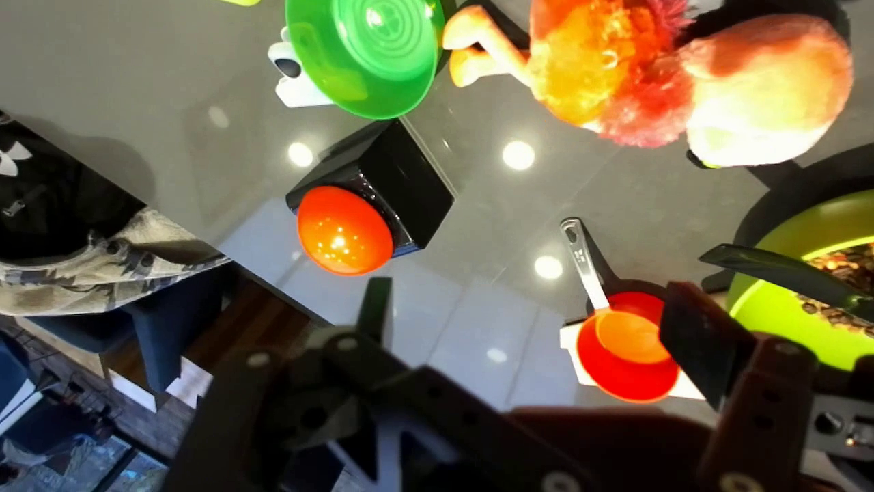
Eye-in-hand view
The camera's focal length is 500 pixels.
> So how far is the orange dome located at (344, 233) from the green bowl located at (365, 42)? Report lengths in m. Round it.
The distance is about 0.15 meters.
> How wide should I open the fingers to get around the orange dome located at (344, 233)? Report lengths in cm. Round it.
Around 9 centimeters, I'd say.
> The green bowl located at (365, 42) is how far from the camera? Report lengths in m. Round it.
Looks like 0.40 meters.
